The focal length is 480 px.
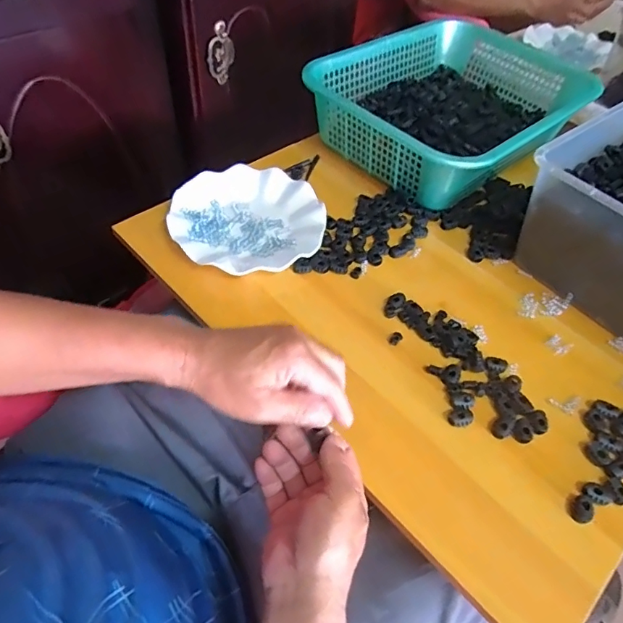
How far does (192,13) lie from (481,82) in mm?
493

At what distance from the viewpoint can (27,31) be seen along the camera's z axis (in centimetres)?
57.8

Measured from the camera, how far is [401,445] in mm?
470

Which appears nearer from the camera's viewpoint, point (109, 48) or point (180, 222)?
point (180, 222)

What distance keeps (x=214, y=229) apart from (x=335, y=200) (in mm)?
170

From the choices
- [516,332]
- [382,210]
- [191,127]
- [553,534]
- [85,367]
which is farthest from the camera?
[191,127]

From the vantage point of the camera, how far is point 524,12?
1.074 meters

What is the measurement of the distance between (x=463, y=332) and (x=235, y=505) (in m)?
0.288

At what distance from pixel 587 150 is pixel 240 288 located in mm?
449

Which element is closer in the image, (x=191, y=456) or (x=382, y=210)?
(x=191, y=456)

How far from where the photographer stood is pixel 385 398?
48.8cm

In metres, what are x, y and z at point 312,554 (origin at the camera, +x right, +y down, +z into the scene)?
(0.001, 0.158, 0.314)

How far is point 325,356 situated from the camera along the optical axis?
0.393 meters

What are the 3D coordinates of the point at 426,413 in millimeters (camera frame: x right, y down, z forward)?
(113, 100, 474)

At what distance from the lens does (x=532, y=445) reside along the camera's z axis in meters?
0.445

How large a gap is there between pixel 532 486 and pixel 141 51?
72.1cm

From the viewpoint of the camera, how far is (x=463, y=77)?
0.843m

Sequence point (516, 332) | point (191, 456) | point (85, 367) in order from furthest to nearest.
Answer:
point (516, 332)
point (191, 456)
point (85, 367)

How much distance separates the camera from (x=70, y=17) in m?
0.598

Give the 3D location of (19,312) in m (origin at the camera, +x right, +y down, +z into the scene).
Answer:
(-0.201, 0.001, 0.332)

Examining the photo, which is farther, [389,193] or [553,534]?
[389,193]

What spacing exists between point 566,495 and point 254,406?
0.286 metres

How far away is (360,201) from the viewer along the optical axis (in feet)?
2.094
